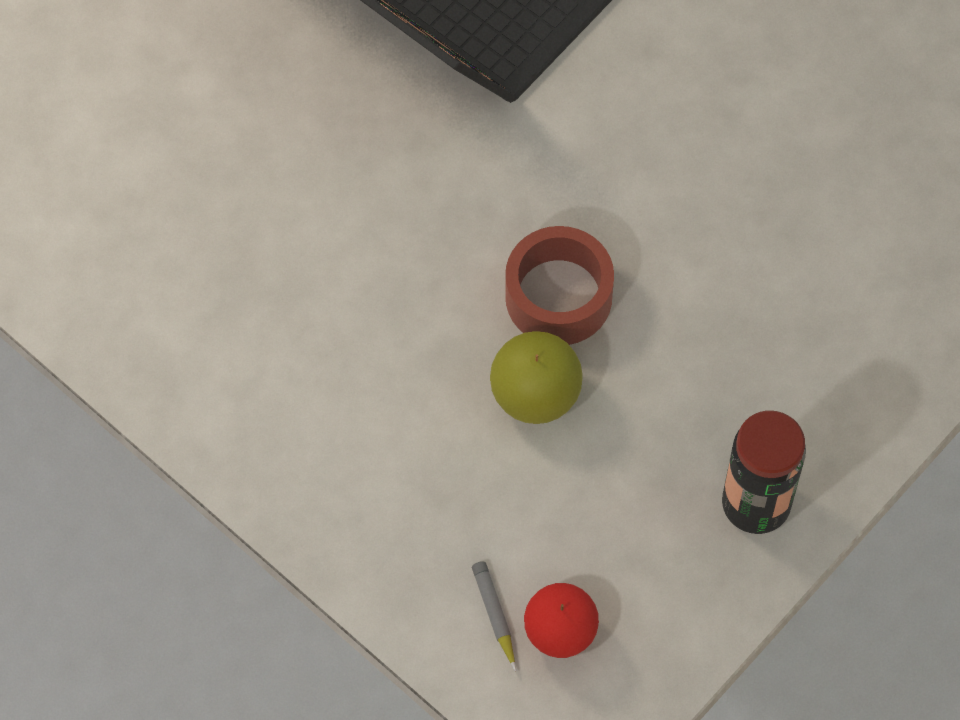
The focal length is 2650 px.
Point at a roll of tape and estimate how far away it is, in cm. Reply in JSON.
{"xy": [561, 250], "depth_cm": 246.5}
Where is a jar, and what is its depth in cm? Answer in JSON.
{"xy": [763, 472], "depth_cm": 223.9}
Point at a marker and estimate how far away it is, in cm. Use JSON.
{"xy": [494, 609], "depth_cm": 233.1}
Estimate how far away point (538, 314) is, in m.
2.409
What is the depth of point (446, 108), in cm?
255.2
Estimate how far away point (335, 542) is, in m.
2.372
